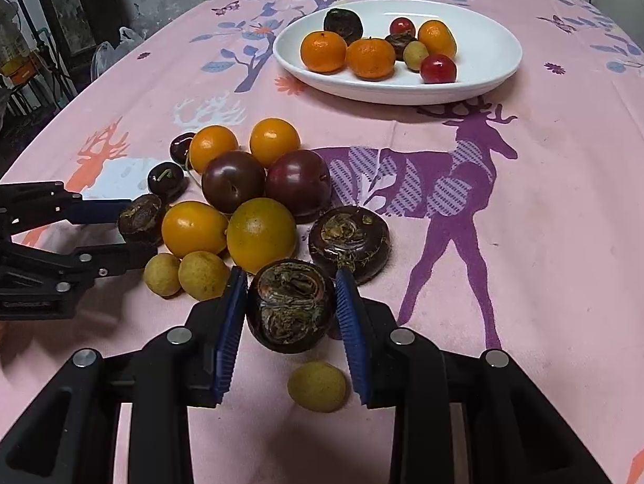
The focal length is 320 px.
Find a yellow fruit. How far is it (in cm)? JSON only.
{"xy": [262, 226], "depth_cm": 15.8}
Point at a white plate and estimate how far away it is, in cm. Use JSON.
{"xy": [489, 55], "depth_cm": 26.1}
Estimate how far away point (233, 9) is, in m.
0.54
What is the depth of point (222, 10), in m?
0.56
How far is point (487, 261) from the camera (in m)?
0.14
